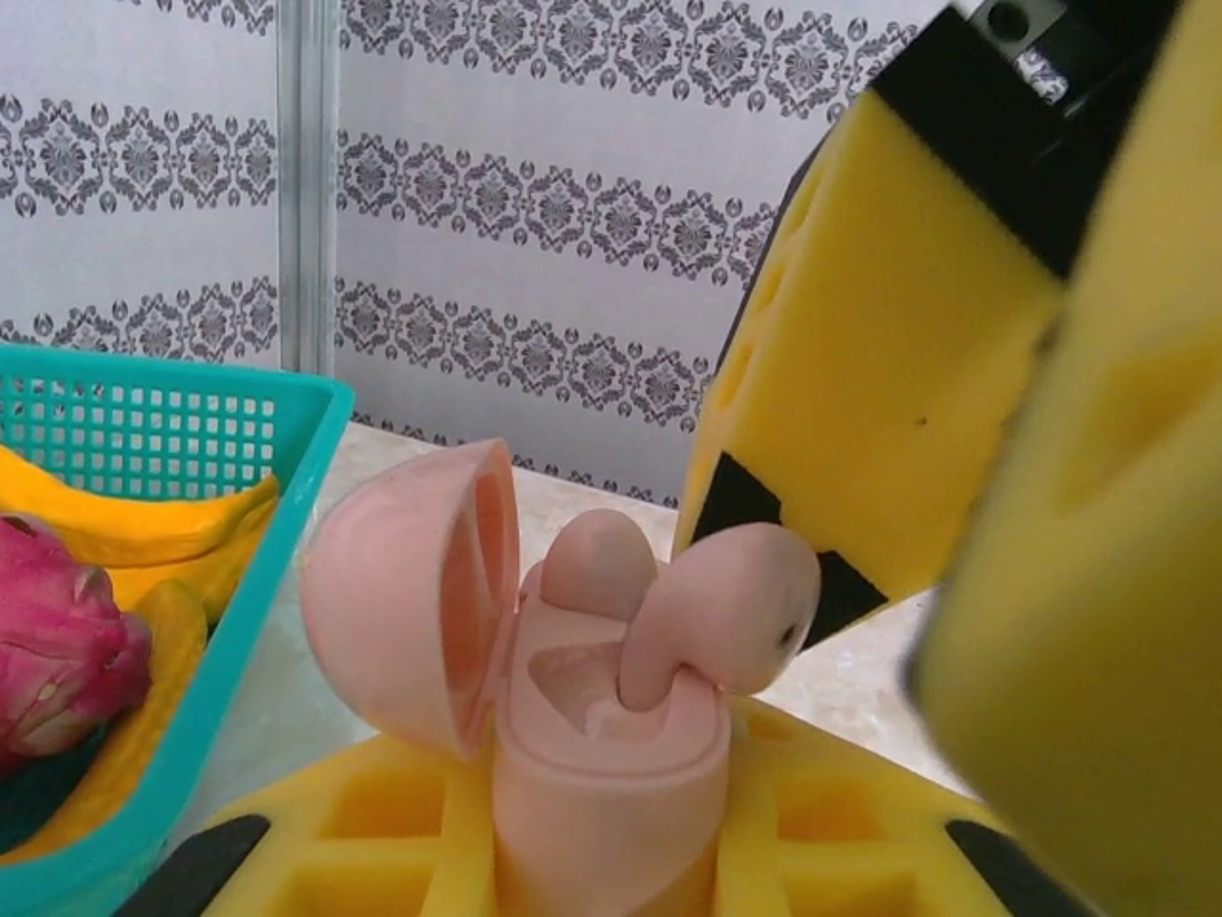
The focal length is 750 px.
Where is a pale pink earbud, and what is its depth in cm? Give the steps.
Location: (728, 612)
Endpoints: (629, 628), (817, 597)
Size in pixels = √((817 - 629)² + (628 - 597)²) = 191 px
True size ≈ 1.8 cm
Depth = focal length × true size / size in pixels = 750 × 1.8 / 191 = 7.1 cm
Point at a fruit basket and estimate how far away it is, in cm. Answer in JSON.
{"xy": [142, 428], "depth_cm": 44.4}
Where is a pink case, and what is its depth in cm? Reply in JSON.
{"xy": [430, 640], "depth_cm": 5.7}
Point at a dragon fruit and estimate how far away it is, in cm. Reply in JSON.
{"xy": [73, 654], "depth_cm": 26.6}
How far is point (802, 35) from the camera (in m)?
0.54
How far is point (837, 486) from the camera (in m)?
0.08
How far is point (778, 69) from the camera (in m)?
0.56
